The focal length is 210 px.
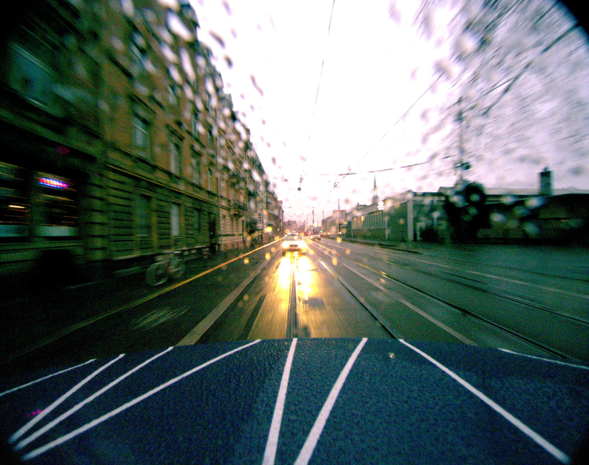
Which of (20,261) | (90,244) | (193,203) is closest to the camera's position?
(20,261)

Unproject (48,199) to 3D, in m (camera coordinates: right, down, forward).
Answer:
(-7.25, -1.02, 6.07)

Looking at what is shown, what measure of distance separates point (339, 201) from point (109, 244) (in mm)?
55396

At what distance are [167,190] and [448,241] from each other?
21623 mm

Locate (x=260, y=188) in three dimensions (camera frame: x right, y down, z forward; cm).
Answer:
(-688, -893, 4016)

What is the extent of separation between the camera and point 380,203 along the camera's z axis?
1159 inches

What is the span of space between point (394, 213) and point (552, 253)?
1725 cm

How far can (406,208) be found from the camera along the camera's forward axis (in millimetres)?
24594

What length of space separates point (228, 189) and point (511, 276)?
21.2 meters

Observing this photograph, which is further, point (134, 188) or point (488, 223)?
point (488, 223)

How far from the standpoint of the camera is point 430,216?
2413 centimetres

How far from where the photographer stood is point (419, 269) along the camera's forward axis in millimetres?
8263

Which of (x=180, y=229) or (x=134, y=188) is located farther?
(x=180, y=229)

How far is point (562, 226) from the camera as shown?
14.1 meters

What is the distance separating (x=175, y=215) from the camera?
12.1 metres

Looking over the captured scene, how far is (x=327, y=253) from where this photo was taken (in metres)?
15.2

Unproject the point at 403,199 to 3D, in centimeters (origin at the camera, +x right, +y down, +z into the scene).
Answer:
(1313, -435, 2508)

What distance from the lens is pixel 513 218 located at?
17.4 metres

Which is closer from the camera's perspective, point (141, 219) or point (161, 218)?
point (141, 219)

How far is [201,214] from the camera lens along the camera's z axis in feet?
49.7

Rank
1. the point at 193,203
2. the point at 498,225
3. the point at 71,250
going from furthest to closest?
the point at 498,225 → the point at 193,203 → the point at 71,250

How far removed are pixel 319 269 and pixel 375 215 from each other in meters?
28.3

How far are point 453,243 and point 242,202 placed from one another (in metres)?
23.3
